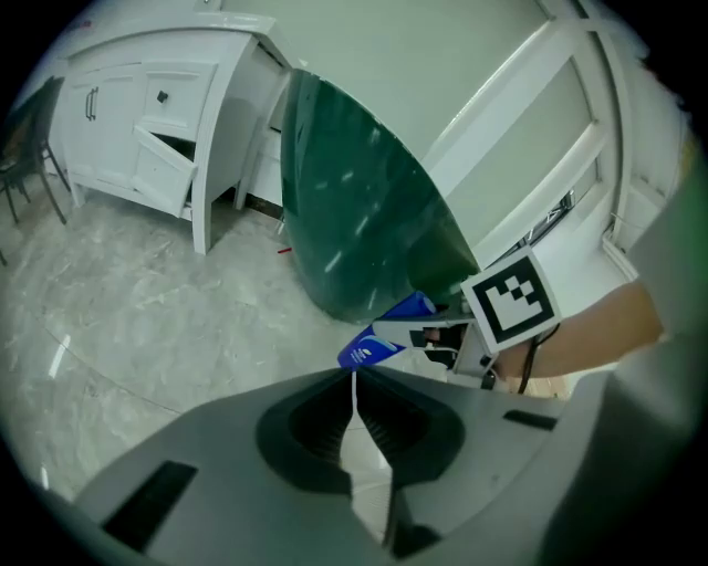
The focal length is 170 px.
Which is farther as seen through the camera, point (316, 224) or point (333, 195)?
point (316, 224)

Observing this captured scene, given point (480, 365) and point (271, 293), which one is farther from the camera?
point (271, 293)

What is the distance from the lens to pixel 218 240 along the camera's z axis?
0.628 m

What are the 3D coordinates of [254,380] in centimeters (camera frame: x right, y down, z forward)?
(-30.0, 29.7, 42.4)

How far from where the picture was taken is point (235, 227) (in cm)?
72.5

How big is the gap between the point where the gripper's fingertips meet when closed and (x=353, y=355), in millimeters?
140

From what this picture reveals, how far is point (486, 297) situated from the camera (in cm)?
11.0

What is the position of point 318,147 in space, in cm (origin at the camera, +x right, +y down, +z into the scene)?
(-6.0, -23.0, 23.2)

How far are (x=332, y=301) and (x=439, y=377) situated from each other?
831mm

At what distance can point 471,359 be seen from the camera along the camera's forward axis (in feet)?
0.392

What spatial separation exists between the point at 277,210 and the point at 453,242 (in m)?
0.954

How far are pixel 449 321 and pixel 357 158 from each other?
0.825 feet

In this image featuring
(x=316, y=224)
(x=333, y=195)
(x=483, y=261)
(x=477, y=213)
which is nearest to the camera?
(x=333, y=195)

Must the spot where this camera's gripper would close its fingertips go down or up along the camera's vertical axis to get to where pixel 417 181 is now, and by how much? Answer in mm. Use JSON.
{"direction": "up", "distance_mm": 206}

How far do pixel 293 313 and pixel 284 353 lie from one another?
0.167 meters

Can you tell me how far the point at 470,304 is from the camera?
0.386 ft

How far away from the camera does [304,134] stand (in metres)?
0.231

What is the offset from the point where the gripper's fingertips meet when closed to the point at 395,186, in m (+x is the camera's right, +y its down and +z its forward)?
(0.057, -0.204, 0.122)

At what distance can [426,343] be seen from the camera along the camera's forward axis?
0.161 metres

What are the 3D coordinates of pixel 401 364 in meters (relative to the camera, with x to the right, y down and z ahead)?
(0.243, 0.414, 0.789)

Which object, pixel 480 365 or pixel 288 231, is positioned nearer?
pixel 480 365

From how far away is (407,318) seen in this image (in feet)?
0.603

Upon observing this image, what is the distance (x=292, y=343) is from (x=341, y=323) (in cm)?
24.3

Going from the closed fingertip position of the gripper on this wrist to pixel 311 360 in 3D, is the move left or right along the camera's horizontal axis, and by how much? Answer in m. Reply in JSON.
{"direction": "left", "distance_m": 0.160}

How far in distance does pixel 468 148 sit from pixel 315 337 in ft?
4.199

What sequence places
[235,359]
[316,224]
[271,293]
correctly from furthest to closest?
[271,293]
[235,359]
[316,224]

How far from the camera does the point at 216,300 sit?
49.3cm
